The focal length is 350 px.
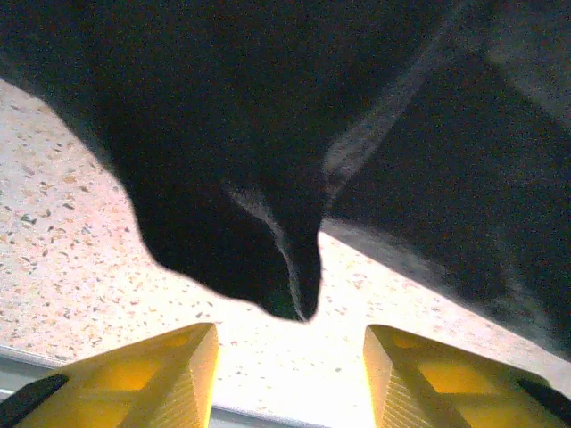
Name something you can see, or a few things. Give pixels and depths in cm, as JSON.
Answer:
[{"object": "black cloth", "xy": [268, 134], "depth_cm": 12.0}]

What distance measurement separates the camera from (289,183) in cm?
13.0

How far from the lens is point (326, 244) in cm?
15.9

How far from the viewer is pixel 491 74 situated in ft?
0.372

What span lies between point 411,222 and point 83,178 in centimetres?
13.1

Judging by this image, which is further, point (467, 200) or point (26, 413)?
point (467, 200)

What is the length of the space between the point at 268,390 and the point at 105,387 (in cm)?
18.1

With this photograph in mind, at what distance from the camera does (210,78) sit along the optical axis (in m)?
0.108

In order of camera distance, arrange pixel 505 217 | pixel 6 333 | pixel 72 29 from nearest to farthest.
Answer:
1. pixel 72 29
2. pixel 505 217
3. pixel 6 333

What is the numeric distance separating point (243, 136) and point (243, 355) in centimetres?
13.7

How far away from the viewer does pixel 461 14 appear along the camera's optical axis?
0.100 meters

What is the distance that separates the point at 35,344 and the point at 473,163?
8.91 inches

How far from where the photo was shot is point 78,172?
0.127 m

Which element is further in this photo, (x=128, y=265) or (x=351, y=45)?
(x=128, y=265)

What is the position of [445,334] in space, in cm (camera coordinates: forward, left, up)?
(20.8, -9.7, -7.3)

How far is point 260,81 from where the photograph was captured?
0.361ft

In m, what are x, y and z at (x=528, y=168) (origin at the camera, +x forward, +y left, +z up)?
(0.138, -0.098, 0.018)

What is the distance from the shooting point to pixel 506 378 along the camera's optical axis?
63 mm
